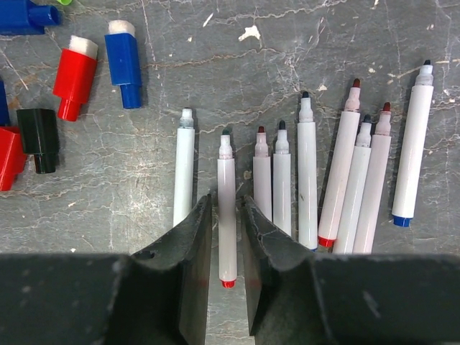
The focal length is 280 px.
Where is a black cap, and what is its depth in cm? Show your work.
Location: (37, 125)
Edge pixels: (35, 108), (43, 173)
Span in the image = sqrt((43 - 35)^2 + (173 - 108)^2) = 65 px
Actual span ≈ 3.3 cm
Depth = focal length * actual span / span in the image = 280 * 3.3 / 65 = 14.2 cm
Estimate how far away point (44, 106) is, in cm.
15.0
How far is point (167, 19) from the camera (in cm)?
14.2
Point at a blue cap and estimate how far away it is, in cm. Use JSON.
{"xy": [403, 222], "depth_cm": 14.6}
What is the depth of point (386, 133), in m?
0.140
